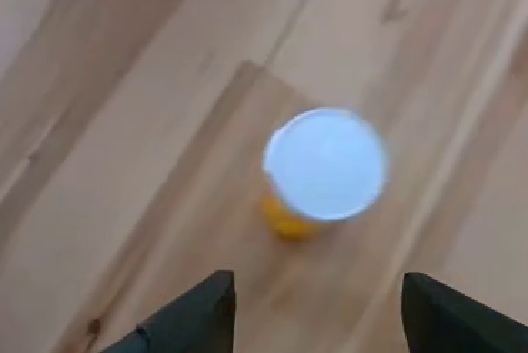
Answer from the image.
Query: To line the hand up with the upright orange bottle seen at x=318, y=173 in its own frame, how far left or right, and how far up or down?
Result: 2 millimeters left, then 26 millimeters up
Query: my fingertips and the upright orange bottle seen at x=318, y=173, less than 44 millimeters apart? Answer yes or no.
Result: yes
